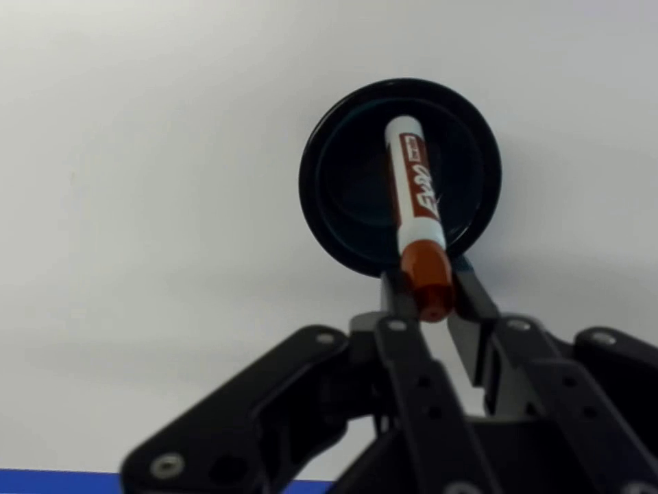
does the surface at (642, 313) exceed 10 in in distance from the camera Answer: Yes.
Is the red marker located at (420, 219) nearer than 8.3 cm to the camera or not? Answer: No.
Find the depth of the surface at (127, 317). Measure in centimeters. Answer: 36.5 cm.
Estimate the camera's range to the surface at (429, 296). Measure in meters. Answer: 0.160 m.
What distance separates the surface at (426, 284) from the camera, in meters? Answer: 0.161 m.
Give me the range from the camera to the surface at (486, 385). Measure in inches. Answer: 5.1 in.
